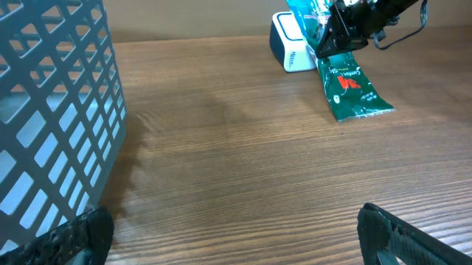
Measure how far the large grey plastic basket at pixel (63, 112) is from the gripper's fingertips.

Approx. 17.7cm.

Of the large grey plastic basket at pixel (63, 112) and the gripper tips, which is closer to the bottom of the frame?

The gripper tips.

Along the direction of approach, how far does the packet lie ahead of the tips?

Approx. 36.4cm.

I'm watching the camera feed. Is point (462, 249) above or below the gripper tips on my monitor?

Below.

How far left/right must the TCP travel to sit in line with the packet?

22.4cm right.

